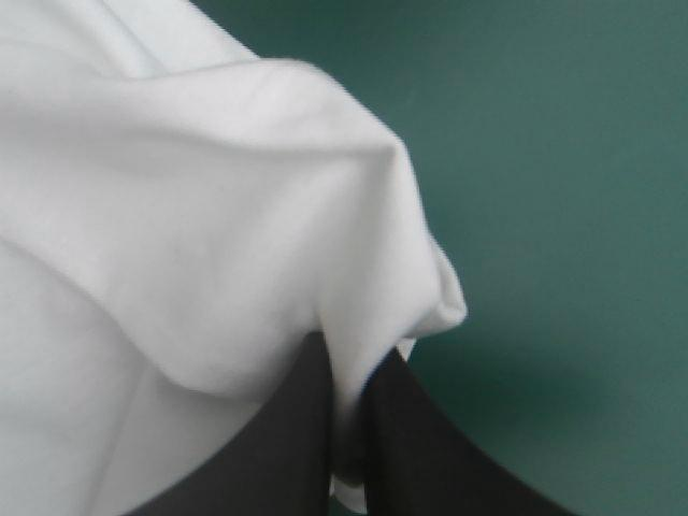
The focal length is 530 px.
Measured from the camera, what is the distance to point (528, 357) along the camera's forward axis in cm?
12.3

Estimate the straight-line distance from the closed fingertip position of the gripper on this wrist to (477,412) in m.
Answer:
0.032

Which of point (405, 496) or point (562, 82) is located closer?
point (405, 496)

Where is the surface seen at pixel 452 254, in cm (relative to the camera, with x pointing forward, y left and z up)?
(12.4, -2.5, -0.5)

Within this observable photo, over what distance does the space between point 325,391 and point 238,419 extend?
0.039 m

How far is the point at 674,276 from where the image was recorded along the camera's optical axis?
12.1 cm

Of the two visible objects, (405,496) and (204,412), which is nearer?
(405,496)

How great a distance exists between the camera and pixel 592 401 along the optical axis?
0.122 metres

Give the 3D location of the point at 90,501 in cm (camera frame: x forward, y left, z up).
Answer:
(12.5, 5.9, -6.3)

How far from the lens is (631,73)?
12.0 centimetres

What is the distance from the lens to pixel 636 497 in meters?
0.122

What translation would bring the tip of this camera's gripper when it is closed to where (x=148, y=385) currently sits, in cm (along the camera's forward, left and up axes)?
(0.2, 4.6, -0.3)

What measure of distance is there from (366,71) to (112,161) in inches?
2.37

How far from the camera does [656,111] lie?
0.394 ft

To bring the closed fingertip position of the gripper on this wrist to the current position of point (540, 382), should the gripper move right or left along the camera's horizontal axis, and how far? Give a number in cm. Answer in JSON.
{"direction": "right", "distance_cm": 4.4}

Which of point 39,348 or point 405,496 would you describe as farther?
point 39,348

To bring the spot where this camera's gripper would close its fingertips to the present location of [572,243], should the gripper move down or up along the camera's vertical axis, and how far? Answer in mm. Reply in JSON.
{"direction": "up", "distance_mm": 30}

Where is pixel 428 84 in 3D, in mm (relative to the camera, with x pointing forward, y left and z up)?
(123, -20, 34)

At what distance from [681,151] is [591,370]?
0.053 metres

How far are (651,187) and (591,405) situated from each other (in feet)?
0.168

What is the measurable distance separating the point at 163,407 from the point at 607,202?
11.2 centimetres

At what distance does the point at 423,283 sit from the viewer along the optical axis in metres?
0.099

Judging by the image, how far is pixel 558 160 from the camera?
0.399 ft

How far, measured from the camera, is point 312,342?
0.370 feet

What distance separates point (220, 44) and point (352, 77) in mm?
31
